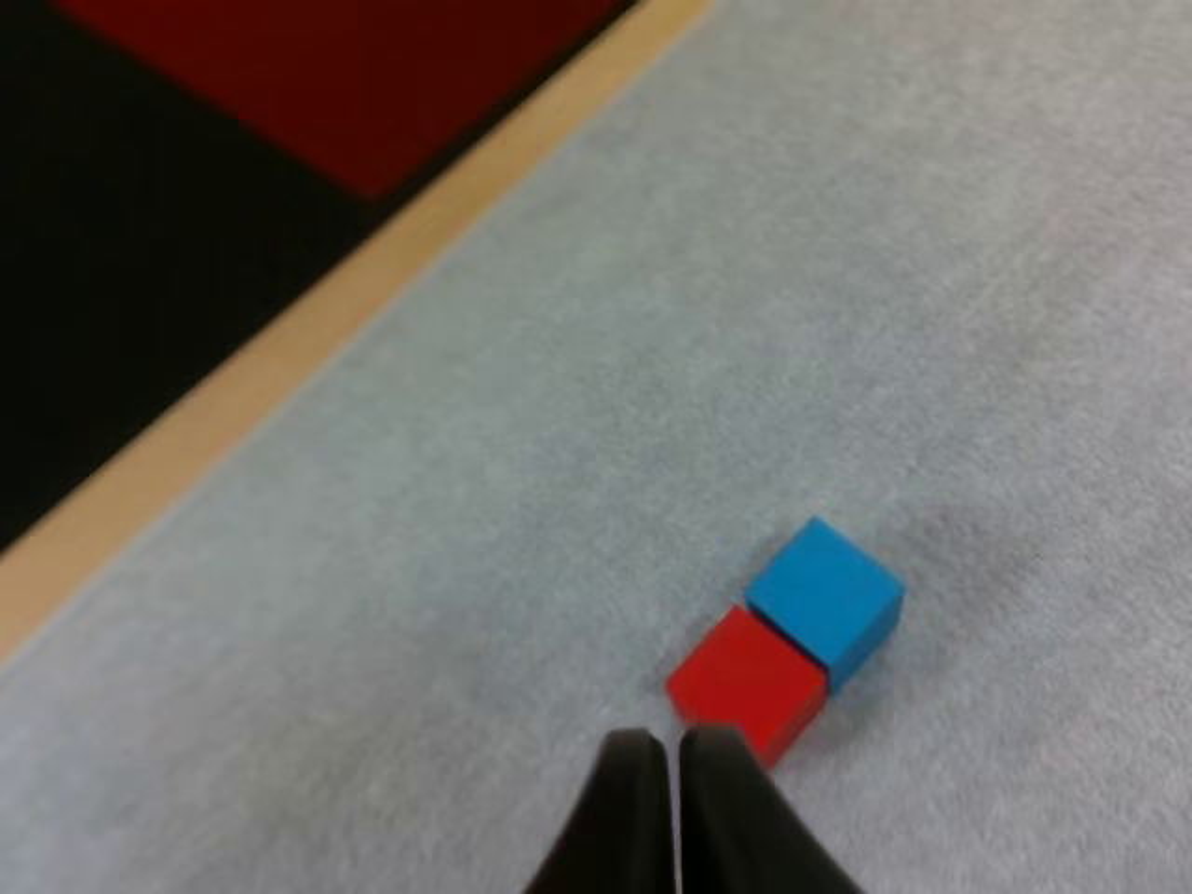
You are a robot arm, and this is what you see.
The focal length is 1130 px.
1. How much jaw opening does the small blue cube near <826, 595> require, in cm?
Best guess: 4.5cm.
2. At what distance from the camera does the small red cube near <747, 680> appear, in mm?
About 365mm from the camera.
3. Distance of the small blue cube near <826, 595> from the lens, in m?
0.374m from the camera.
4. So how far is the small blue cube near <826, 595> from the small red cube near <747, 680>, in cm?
3.9cm or so.
